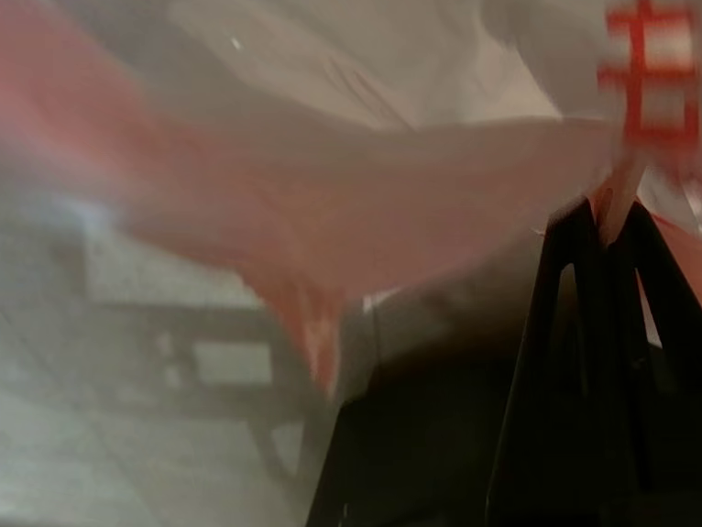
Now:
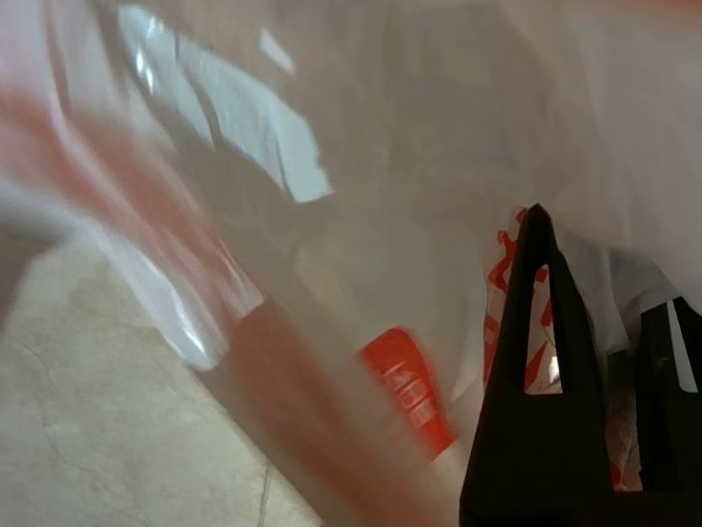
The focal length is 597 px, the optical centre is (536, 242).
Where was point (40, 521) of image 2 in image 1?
[165, 223]
